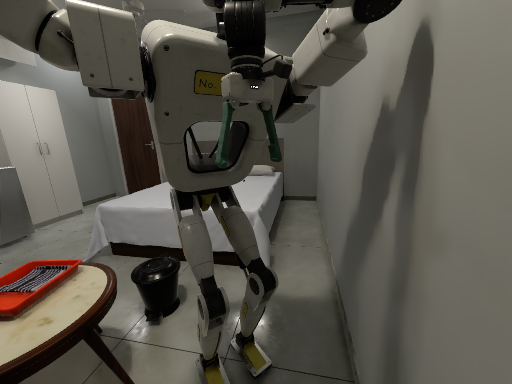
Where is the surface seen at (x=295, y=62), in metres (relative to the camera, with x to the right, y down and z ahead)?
(0.124, -0.405, 0.673)

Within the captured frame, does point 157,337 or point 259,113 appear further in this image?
point 157,337

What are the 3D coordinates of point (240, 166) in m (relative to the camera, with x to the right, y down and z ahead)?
(-0.062, -0.102, 0.861)

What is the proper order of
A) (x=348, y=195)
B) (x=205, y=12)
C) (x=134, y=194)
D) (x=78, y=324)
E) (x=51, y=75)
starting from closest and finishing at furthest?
(x=78, y=324) < (x=348, y=195) < (x=134, y=194) < (x=205, y=12) < (x=51, y=75)

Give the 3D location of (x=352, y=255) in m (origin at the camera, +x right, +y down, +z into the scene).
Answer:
(0.477, 0.314, 1.062)

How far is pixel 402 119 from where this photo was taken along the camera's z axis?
55.0 centimetres

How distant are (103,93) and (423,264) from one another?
0.826m

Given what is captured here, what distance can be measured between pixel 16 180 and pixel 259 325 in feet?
10.178

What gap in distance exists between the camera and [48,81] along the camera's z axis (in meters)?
3.253

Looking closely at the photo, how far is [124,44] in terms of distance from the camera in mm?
443

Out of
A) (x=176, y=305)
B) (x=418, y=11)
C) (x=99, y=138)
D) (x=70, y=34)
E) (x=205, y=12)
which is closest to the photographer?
(x=70, y=34)

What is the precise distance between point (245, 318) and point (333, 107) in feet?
5.514

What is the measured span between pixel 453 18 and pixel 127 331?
5.793ft

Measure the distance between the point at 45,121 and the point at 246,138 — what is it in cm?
353.6

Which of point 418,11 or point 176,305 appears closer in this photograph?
point 418,11

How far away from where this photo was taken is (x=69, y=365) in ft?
3.465

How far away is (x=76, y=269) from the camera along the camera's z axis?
3.276 ft

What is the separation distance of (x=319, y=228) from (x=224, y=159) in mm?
2305

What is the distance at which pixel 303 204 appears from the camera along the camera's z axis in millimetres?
3443

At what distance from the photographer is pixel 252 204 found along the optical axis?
1.849 m

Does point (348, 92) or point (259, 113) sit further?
point (348, 92)

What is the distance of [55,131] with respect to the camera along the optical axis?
298.7 cm

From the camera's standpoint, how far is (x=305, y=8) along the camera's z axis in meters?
2.934
